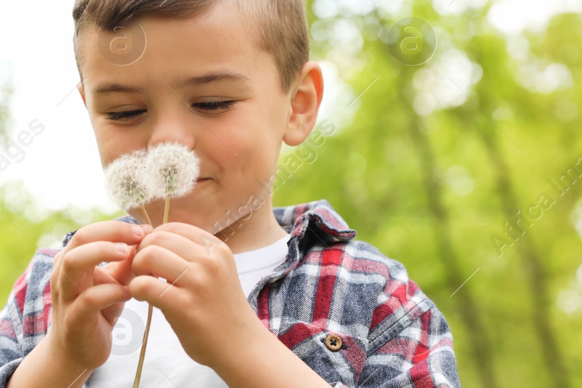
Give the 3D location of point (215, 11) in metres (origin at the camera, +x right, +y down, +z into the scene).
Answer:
(-0.13, -0.31, 1.49)

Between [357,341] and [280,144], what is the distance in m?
0.40

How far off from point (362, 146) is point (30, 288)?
22.6 ft

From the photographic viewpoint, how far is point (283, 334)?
1.52 m

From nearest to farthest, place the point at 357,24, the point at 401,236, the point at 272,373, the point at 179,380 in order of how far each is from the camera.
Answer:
the point at 272,373
the point at 179,380
the point at 357,24
the point at 401,236

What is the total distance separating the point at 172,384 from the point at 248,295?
0.68 ft

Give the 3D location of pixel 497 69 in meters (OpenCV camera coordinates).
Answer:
(1.91, -1.16, 8.25)

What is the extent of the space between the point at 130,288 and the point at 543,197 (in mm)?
7591

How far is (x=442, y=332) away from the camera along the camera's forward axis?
62.7 inches

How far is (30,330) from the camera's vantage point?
65.4 inches

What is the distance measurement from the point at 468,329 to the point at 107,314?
29.4 ft

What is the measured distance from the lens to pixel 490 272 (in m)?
10.6

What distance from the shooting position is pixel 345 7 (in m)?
6.03

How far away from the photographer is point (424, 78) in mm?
8145

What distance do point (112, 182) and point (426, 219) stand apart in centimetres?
763

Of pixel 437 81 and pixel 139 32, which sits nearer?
pixel 139 32

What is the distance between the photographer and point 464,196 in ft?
35.2

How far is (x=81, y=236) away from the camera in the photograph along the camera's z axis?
4.38 ft

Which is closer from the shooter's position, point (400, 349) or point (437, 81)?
point (400, 349)

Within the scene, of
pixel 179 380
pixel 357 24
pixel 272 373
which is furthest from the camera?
pixel 357 24

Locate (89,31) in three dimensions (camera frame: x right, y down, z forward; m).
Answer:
(-0.35, -0.28, 1.53)

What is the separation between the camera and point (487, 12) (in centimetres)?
783

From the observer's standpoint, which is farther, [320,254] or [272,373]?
[320,254]
